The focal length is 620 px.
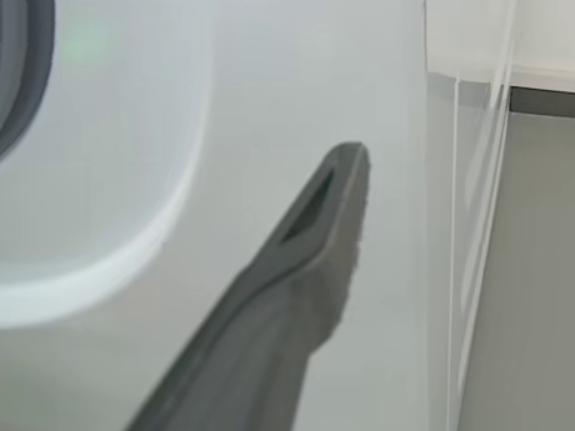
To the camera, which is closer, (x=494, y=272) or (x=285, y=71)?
(x=285, y=71)

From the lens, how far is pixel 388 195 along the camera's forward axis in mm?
220

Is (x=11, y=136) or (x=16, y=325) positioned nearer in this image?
(x=11, y=136)

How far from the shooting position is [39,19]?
25.4cm

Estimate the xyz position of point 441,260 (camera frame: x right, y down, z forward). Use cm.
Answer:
(6.5, 2.0, 26.6)

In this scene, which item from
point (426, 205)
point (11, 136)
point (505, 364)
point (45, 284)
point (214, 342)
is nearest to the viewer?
point (214, 342)

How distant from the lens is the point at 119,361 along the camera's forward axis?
1.226 feet

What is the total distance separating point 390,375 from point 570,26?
0.631 metres

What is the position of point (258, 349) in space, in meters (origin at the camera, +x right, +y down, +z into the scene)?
(-0.003, 0.015, 0.078)

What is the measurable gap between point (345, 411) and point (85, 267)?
0.484 ft

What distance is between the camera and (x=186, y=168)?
0.821 ft

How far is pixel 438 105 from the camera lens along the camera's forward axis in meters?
0.207

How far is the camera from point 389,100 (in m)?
0.191

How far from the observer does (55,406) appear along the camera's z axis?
1.463 feet

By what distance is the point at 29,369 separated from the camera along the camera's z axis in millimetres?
417

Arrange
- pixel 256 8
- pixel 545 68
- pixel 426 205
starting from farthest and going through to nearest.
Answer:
pixel 545 68 → pixel 426 205 → pixel 256 8

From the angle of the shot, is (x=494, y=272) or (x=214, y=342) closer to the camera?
(x=214, y=342)

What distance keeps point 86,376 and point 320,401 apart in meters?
0.137

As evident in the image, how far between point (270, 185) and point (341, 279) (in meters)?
0.144

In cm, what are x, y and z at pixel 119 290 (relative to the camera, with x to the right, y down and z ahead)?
(-7.3, 3.2, 32.0)

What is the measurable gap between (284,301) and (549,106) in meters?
0.852

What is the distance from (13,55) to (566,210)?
2.039 ft

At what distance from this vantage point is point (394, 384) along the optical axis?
1.008ft
